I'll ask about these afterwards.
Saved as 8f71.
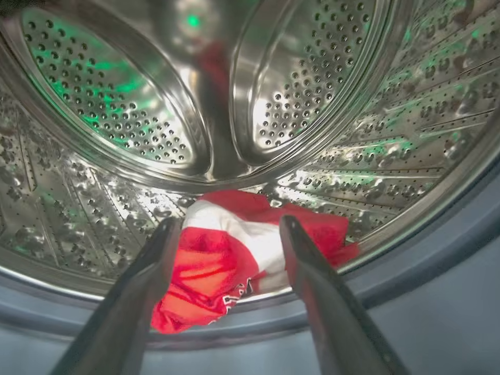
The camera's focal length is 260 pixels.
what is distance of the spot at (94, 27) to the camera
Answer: Approximately 0.327 meters.
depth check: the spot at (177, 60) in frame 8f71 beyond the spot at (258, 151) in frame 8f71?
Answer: No.
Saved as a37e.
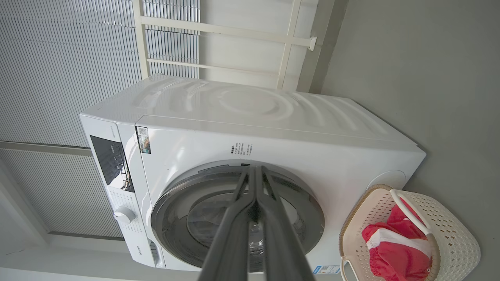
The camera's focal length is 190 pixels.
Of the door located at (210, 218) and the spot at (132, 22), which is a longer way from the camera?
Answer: The spot at (132, 22).
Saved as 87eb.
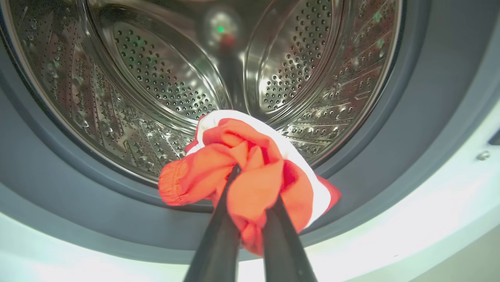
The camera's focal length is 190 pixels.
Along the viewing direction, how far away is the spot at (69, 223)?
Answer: Approximately 0.160 meters.
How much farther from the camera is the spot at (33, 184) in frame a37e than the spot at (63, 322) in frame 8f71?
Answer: 1.605 meters.
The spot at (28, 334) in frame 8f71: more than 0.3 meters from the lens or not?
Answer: No.
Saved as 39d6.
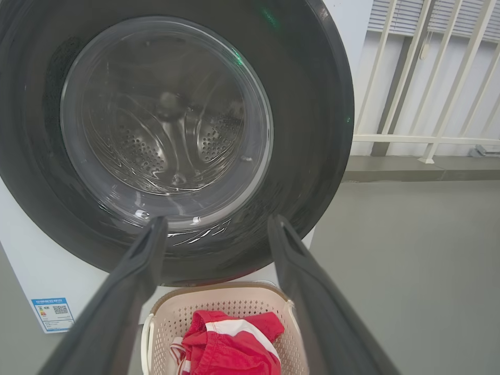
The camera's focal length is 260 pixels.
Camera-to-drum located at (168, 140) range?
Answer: Approximately 0.449 meters.
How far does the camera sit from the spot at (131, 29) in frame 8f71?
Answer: Approximately 0.336 meters.
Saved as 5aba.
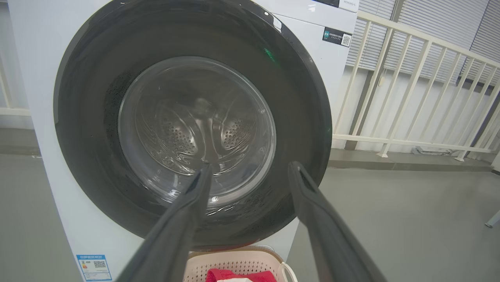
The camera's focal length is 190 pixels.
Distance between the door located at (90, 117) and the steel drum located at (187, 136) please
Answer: Approximately 0.189 meters.
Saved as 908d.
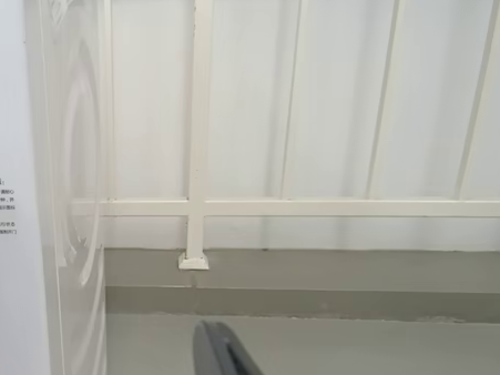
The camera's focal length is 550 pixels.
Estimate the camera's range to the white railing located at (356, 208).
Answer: Approximately 1.515 meters.
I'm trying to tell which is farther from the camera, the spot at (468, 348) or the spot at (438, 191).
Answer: The spot at (438, 191).
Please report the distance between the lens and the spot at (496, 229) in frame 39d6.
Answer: Approximately 1.266 meters.
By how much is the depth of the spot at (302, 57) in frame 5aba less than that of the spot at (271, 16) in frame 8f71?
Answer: 0.046 meters.
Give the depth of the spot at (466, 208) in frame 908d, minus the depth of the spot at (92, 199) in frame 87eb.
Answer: 1.358 meters.
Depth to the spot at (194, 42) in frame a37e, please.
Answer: Approximately 1.196 meters.
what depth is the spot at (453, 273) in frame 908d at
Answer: Approximately 1.548 meters.
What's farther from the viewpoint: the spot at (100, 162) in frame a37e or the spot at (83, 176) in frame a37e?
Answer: The spot at (83, 176) in frame a37e.
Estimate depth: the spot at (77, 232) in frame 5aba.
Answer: Approximately 0.448 meters.
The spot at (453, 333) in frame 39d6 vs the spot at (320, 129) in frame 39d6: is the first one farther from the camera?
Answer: Yes.
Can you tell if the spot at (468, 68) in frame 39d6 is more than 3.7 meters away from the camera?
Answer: No.
